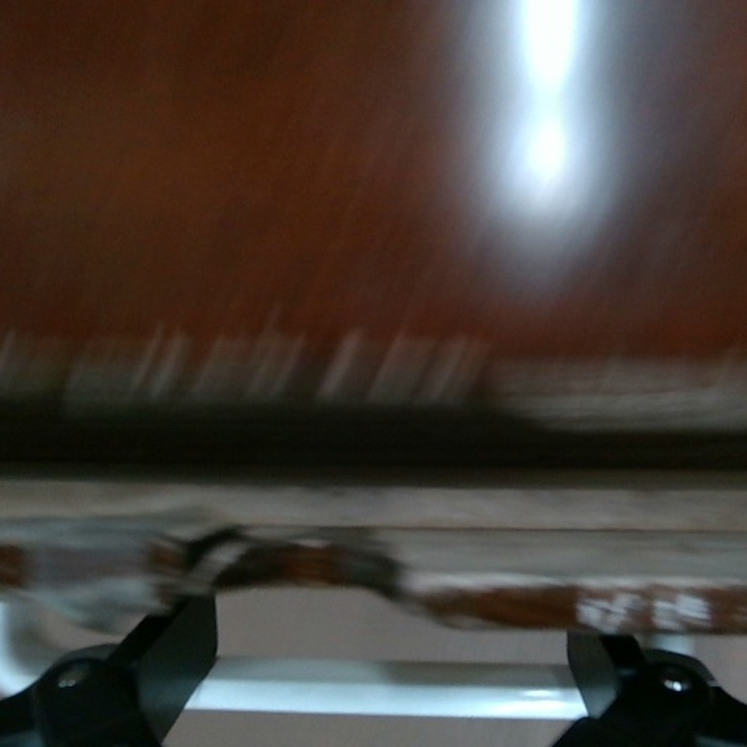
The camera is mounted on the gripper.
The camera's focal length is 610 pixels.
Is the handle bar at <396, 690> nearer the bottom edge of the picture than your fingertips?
yes
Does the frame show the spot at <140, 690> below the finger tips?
yes
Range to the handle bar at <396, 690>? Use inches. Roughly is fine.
around 6 inches
